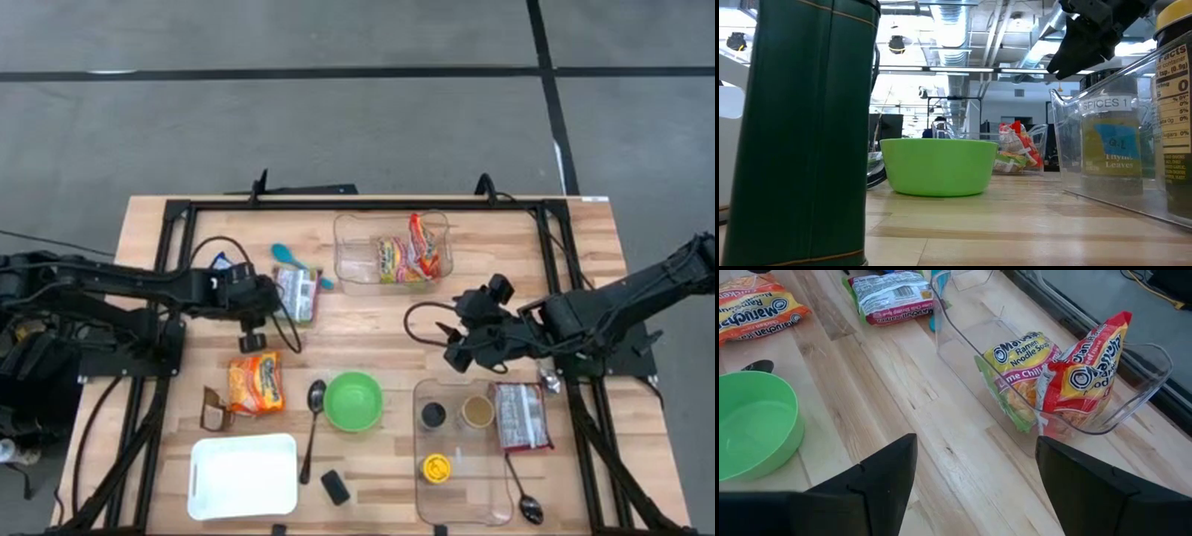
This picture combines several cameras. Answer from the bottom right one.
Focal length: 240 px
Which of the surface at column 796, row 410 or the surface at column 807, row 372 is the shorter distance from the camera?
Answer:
the surface at column 796, row 410
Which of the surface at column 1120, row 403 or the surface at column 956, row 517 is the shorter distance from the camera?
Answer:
the surface at column 956, row 517
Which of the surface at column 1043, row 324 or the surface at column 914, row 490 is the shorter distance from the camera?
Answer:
the surface at column 914, row 490
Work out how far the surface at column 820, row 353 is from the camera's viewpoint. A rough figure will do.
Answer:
about 34 centimeters
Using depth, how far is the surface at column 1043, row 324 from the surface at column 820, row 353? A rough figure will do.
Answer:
about 36 centimeters
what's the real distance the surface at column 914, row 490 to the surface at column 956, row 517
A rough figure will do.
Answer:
about 5 centimeters
